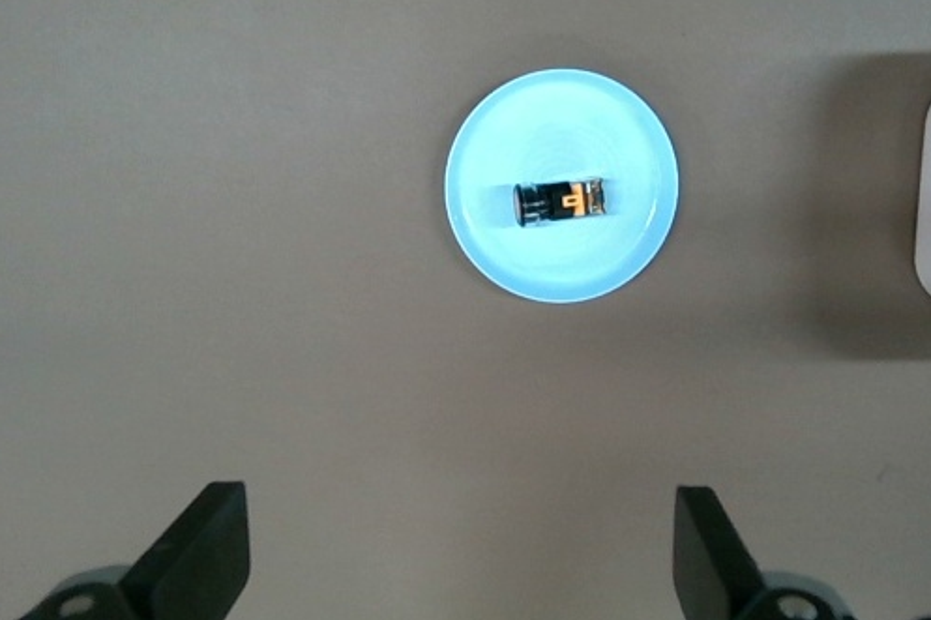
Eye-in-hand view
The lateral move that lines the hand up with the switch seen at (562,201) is 5.3 cm to the right.
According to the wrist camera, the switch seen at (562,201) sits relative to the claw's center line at 6.6 cm up.
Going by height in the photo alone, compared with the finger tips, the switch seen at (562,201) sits higher.
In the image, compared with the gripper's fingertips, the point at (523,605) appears lower.
